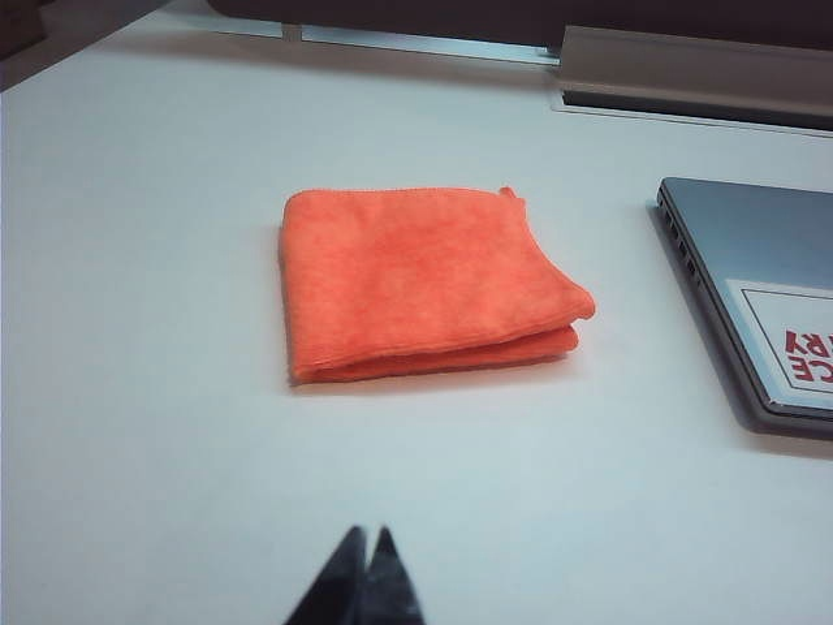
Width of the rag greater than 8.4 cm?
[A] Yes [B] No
A
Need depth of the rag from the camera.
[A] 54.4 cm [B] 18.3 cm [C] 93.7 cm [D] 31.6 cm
D
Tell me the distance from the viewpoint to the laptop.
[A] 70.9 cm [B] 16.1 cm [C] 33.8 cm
C
